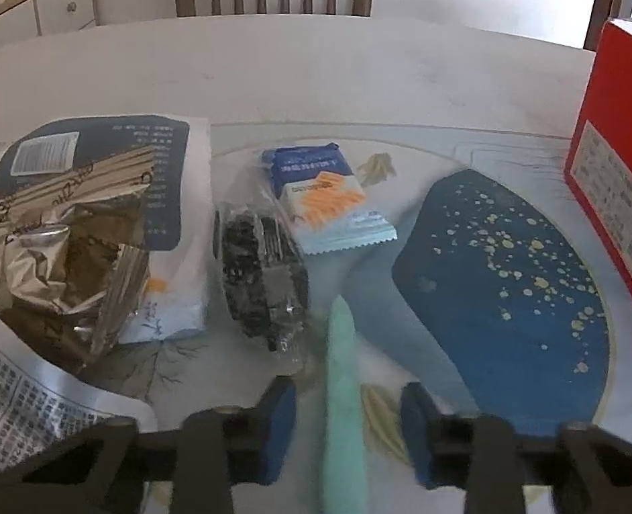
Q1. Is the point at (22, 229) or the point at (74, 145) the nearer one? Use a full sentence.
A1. Weighing the point at (22, 229) against the point at (74, 145) for camera distance, the nearer is the point at (22, 229).

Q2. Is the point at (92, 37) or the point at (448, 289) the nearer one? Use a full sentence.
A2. Weighing the point at (92, 37) against the point at (448, 289) for camera distance, the nearer is the point at (448, 289).

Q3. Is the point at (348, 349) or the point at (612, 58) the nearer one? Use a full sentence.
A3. Weighing the point at (348, 349) against the point at (612, 58) for camera distance, the nearer is the point at (348, 349).

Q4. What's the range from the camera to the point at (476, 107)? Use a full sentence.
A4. The distance from the camera to the point at (476, 107) is 14 inches.

